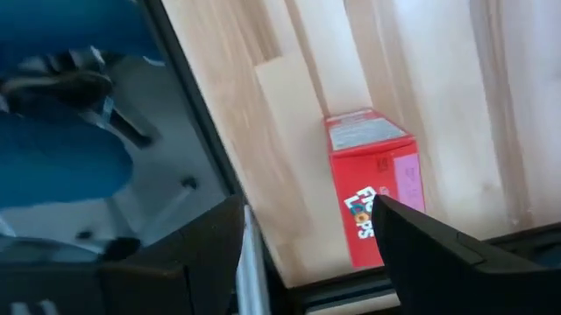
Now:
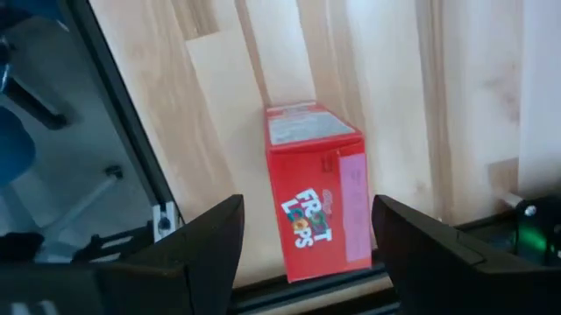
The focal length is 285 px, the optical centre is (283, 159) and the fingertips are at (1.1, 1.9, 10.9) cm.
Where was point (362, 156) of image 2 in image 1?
[415, 156]
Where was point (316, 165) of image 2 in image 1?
[373, 166]
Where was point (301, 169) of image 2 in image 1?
[359, 170]
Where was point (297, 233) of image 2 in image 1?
[359, 225]
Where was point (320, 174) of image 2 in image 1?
[376, 174]
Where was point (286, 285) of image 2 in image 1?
[355, 282]
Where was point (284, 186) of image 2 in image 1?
[345, 185]
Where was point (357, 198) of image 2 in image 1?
[412, 194]
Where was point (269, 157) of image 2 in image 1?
[331, 161]
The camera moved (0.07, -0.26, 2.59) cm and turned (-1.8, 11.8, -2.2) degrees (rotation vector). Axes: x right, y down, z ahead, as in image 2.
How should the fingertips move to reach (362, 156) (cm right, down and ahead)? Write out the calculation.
In image 1: (415, 156)
Lens distortion: small
Without the rotation = (415, 156) rotated by (1.8, -11.8, 2.2) degrees = (349, 151)
Parallax in x = 349 − 362 = -13 px
Pixels from centre = 349 − 283 = 66 px
Depth = (focal length × move right − pixels from centre × move ahead) / parallax = (285 × 0.07 − 66 × 2.59) / (-13) = (19.95 − 170.94) / (-13) = -150.99 / (-13) = 11.6 cm
Right of the camera = (x − centre x) × depth / focal length = (362 − 283) × 11.6 / 285 = 3.2 cm
Down from the camera = (y − centre y) × depth / focal length = (156 − 159) × 11.6 / 285 = -0.1 cm
From the fingertips = (right, down, depth) − fingertips = (3.2, -0.1, 11.6) − (1.1, 1.9, 10.9) = (2.1, -2.0, 0.7) cm
If I closed now, would that point be between the fingertips? maybe
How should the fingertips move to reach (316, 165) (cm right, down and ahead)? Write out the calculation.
In image 1: (373, 166)
Lens distortion: small
Without the rotation = (373, 166) rotated by (1.8, -11.8, 2.2) degrees = (311, 159)
Parallax in y = 159 − 165 = -6 px, too small to triangulate
Depth by eye ≈ 12.0 cm
Right of the camera = (x − centre x) × depth / focal length = (316 − 283) × 12.0 / 285 = 1.4 cm
Down from the camera = (y − centre y) × depth / focal length = (165 − 159) × 12.0 / 285 = 0.3 cm
From the fingertips = (right, down, depth) − fingertips = (1.4, 0.3, 12.0) − (1.1, 1.9, 10.9) = (0.3, -1.6, 1.1) cm
If I closed now, would that point be between the fingertips? no
